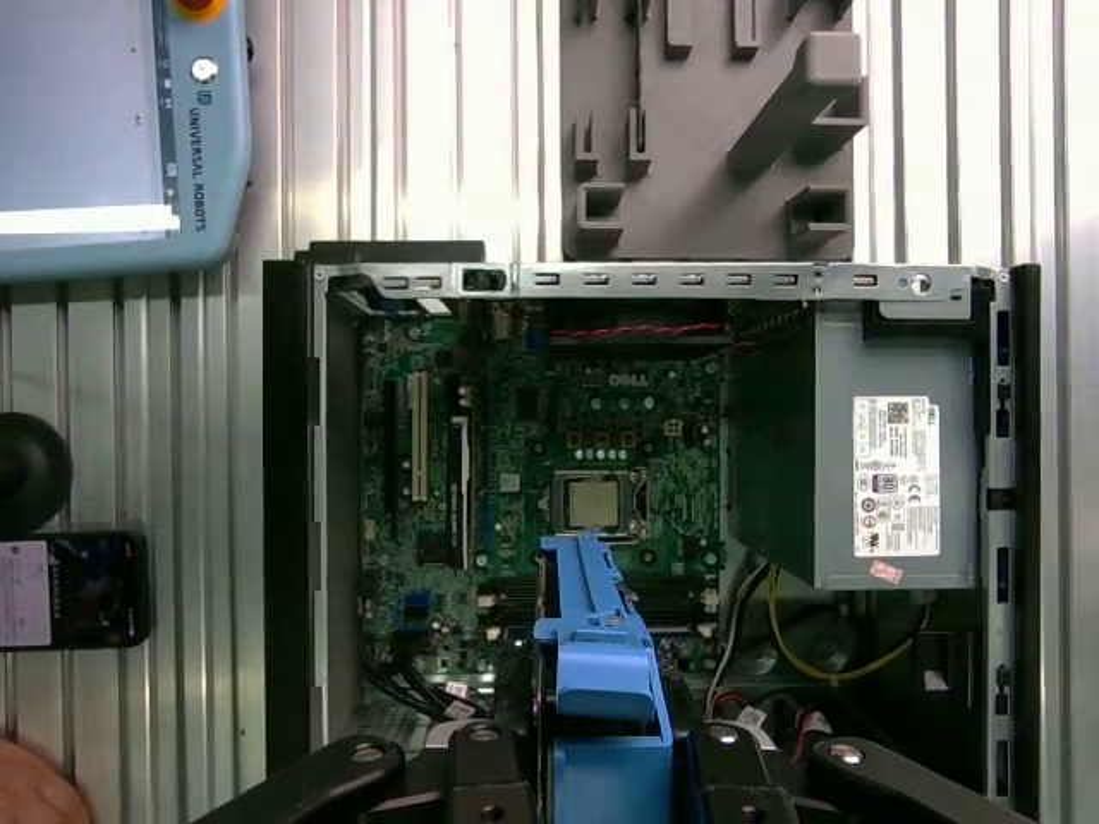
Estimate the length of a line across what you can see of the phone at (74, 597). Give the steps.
True span ≈ 7.9 cm
Edge pixels: (73, 533), (75, 648)
Apparent span = √((75 − 73)² + (648 − 533)²) = 115 px
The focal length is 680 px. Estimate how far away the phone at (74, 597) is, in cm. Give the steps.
Depth = focal length × true span ÷ apparent span = 680 × 7.9 ÷ 115 = 46.7 cm
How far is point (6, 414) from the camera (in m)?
0.466
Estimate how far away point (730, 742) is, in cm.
11.1
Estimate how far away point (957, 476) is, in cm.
32.6
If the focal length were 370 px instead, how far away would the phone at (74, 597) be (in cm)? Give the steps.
Depth = focal length × true span ÷ apparent span = 370 × 7.9 ÷ 115 = 25.4 cm
